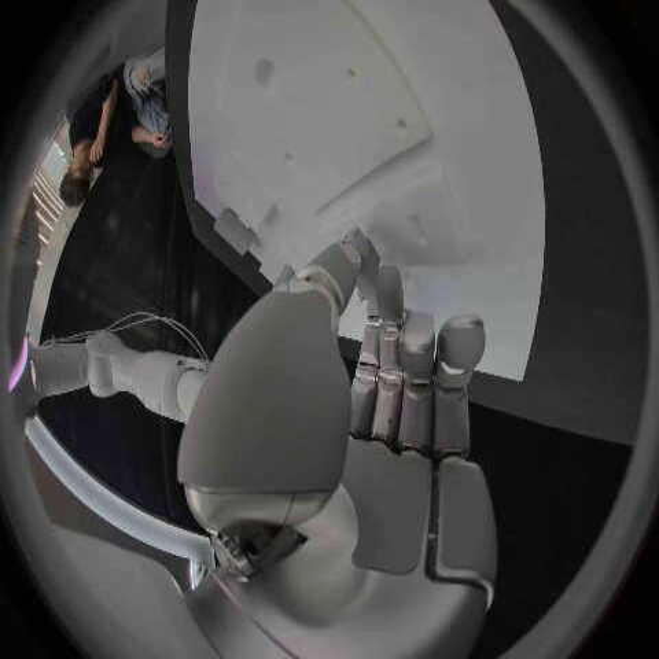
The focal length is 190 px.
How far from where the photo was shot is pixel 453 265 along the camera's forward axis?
0.117 m

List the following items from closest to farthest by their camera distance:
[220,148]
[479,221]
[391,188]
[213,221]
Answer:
[479,221] < [391,188] < [220,148] < [213,221]

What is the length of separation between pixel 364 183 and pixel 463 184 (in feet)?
0.208

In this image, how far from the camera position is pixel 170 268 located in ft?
3.010

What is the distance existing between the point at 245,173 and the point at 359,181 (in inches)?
4.78

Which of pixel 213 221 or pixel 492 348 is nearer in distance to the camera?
pixel 492 348

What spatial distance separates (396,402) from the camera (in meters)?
0.097

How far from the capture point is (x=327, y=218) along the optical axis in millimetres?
155

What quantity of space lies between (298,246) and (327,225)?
66mm

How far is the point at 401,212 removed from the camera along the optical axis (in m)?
0.105

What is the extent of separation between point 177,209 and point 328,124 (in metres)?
1.412

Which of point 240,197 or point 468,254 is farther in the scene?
point 240,197

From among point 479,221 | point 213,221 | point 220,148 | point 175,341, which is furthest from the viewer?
point 175,341

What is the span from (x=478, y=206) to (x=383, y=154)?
0.057 metres

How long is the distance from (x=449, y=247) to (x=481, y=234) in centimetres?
2.2

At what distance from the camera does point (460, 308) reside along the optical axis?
5.65 inches

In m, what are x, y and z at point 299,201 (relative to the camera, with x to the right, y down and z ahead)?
(-0.028, -0.092, 0.150)

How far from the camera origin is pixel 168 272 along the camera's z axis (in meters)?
0.909

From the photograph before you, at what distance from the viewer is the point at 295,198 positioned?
0.492ft

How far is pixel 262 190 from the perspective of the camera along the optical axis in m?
0.161

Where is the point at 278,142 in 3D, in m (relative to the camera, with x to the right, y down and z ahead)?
(-0.039, -0.110, 0.107)

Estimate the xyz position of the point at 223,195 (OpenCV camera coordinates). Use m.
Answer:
(-0.144, -0.145, 0.200)
